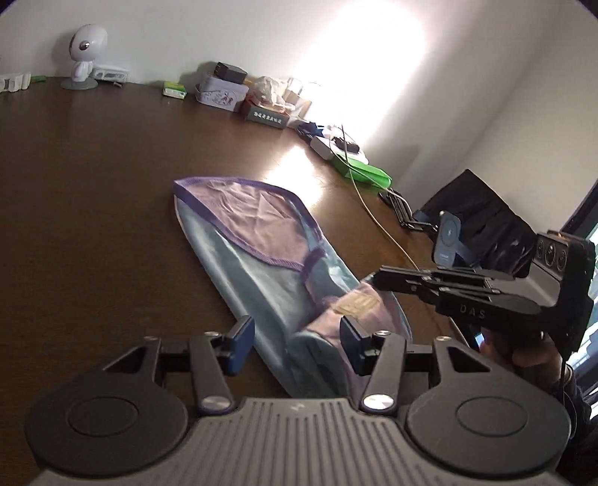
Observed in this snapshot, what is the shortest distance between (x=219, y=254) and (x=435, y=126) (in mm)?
1062

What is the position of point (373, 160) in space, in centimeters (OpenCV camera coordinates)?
(27.1, -34.2, 96.8)

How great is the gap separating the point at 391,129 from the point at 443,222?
60.1cm

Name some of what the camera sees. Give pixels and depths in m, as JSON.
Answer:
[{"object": "phone stand", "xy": [448, 239], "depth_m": 0.439}, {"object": "black chair", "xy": [485, 220], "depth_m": 0.809}, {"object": "dark wooden table", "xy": [93, 224], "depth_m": 0.196}]

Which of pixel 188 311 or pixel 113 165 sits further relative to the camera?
pixel 113 165

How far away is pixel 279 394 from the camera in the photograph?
0.587 feet

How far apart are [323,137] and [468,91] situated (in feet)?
2.531

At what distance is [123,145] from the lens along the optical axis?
29.1 cm

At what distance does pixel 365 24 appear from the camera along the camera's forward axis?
555mm

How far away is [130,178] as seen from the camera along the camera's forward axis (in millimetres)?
259

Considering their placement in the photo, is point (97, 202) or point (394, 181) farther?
point (394, 181)

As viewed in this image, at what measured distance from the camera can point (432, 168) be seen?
1122 mm

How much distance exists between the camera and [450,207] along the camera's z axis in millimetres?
901

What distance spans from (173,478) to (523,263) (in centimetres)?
100.6

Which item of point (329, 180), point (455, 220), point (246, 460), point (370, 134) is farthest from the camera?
point (370, 134)

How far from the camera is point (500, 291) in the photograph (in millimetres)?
186

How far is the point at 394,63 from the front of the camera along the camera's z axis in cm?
67.9

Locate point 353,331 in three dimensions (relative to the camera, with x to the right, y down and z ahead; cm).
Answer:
(2.3, 3.4, 11.7)
